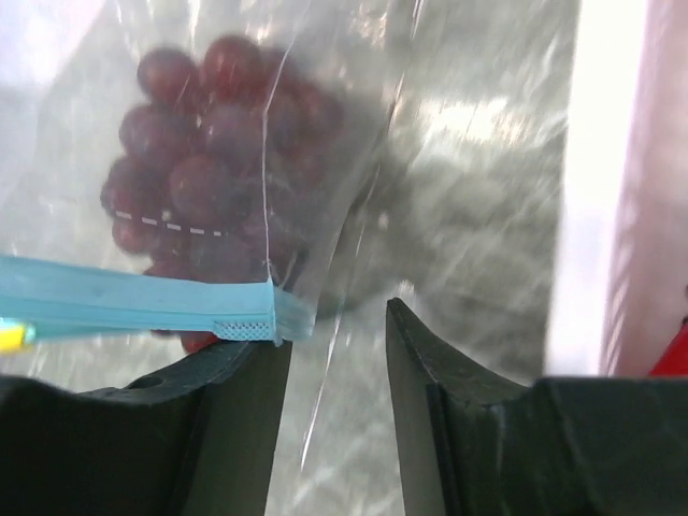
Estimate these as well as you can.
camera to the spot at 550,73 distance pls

That's 0.151 m.

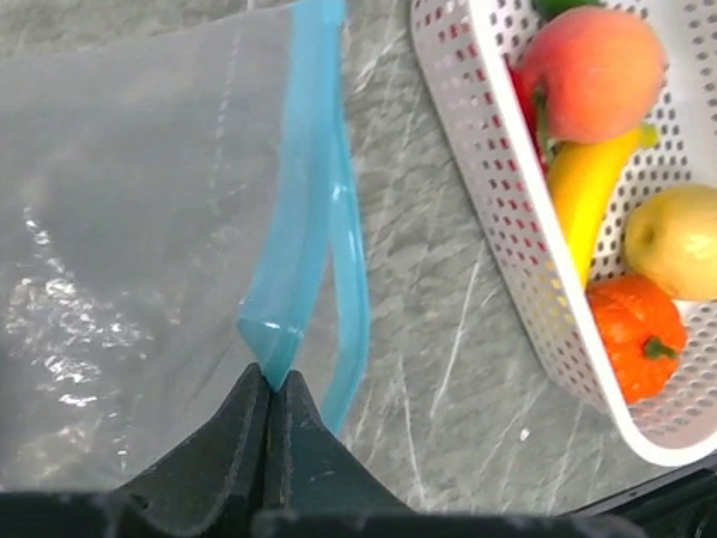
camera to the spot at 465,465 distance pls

That's 0.437 m.

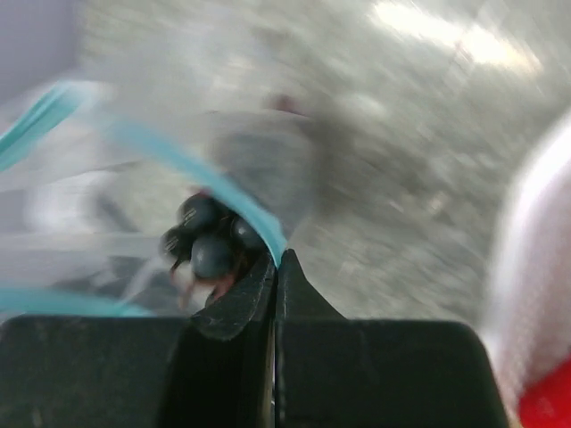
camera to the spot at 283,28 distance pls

That's 0.280 m.

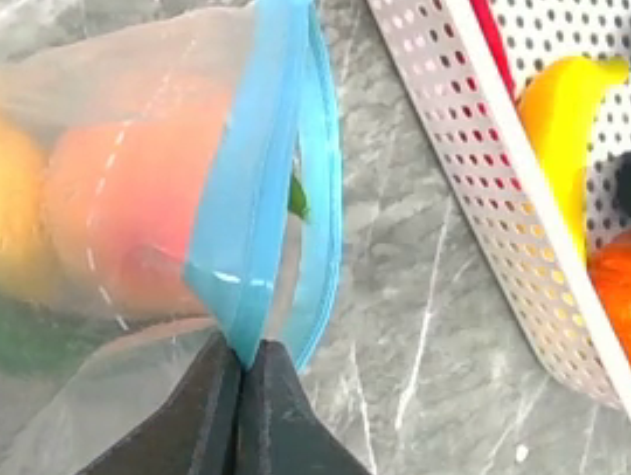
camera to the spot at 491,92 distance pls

That's 0.350 m.

